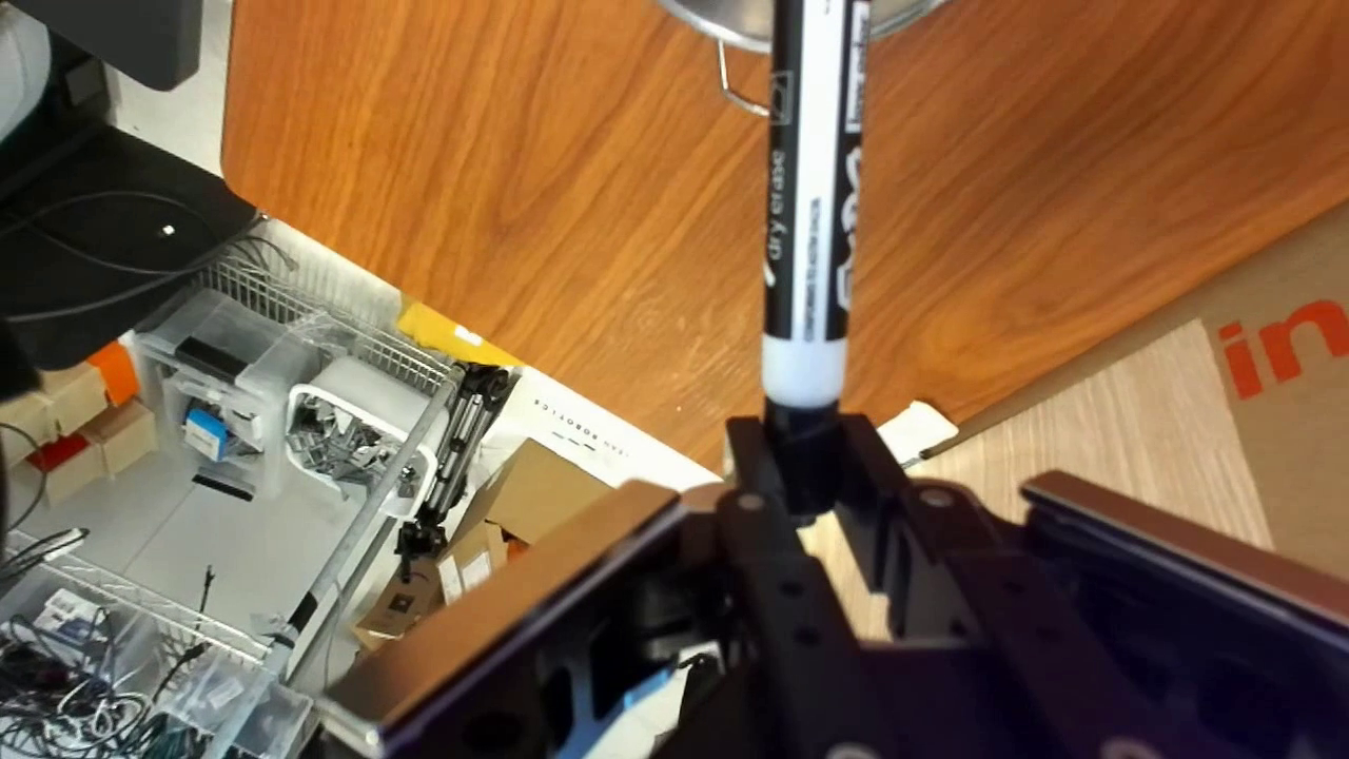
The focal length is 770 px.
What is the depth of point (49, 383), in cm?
120.7
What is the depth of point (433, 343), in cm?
135.8
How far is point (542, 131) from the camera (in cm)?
28.9
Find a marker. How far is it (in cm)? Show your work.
Pixel: (813, 246)
Endpoints: (767, 212), (857, 217)
Size in pixels = sqrt((857 - 767)**2 + (217 - 212)**2) = 90 px
Real size ~ 1.6 cm
Distance from the camera = focal length * real size / size in pixels = 770 * 1.6 / 90 = 13.7 cm
